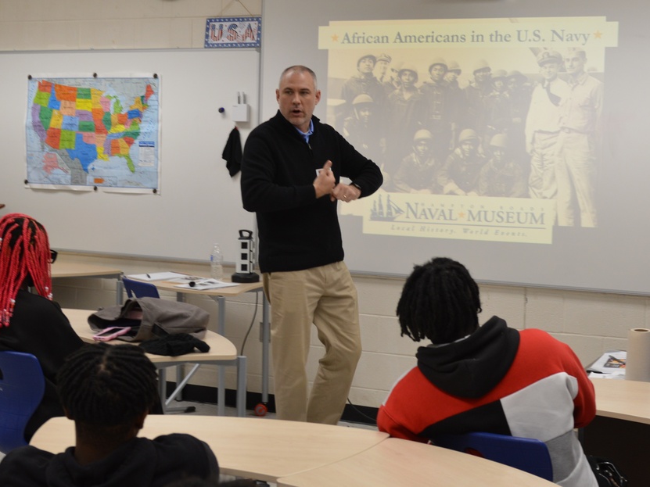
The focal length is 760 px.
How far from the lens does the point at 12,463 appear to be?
1346 millimetres

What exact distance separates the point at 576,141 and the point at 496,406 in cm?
266

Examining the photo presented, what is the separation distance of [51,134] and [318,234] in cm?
267

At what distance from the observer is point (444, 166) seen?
429cm

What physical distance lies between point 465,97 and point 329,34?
88cm

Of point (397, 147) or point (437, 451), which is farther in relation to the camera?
point (397, 147)

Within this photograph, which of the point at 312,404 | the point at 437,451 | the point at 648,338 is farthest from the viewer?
the point at 312,404

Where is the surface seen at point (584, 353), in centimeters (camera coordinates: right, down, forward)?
(142, 60, 416)

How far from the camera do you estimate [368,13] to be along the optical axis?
4.38m

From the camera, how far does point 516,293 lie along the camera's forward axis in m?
4.24

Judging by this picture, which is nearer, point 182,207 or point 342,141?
point 342,141

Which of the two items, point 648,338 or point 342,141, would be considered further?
point 342,141

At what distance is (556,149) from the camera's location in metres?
4.11

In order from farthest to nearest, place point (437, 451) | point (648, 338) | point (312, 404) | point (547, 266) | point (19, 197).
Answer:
point (19, 197) → point (547, 266) → point (312, 404) → point (648, 338) → point (437, 451)

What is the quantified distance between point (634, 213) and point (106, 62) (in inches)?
133

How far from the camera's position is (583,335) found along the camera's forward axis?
4146mm

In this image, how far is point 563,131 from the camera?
4.09 m

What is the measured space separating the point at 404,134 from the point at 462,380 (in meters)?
2.79

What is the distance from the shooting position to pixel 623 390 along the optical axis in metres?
2.51

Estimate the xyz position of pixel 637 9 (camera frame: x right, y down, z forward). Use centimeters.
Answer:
(160, -120, 392)

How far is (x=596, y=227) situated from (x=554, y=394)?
251cm

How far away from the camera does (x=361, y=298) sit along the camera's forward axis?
4534 mm

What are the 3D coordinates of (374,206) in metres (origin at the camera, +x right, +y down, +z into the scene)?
(0.29, -0.21, 4.45)
